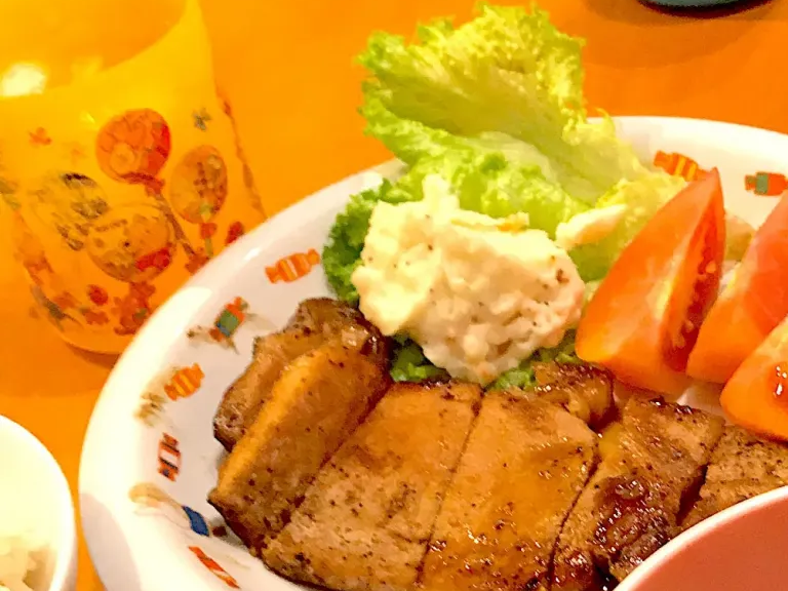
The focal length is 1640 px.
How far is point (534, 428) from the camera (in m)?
0.406
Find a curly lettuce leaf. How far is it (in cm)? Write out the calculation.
Pixel: (494, 97)
Endpoints: (362, 52), (643, 165)
Apparent size = sqrt((643 - 362)**2 + (165 - 52)**2) = 303 px
True size ~ 8.7 cm
Distance = focal length * true size / apparent size = 1640 * 8.7 / 303 = 47.1 cm
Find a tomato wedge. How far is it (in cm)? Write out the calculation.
Pixel: (660, 291)
Endpoints: (618, 379), (714, 170)
Apparent size = sqrt((714 - 618)**2 + (379 - 170)**2) = 230 px
True size ~ 6.0 cm
Distance = focal length * true size / apparent size = 1640 * 6.0 / 230 = 42.8 cm
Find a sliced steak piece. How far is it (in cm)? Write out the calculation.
Pixel: (379, 497)
Endpoints: (318, 583), (460, 384)
Apparent size = sqrt((460 - 318)**2 + (583 - 384)**2) = 244 px
True size ~ 6.0 cm
Distance = focal length * true size / apparent size = 1640 * 6.0 / 244 = 40.3 cm
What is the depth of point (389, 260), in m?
0.429
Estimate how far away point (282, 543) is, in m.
0.388
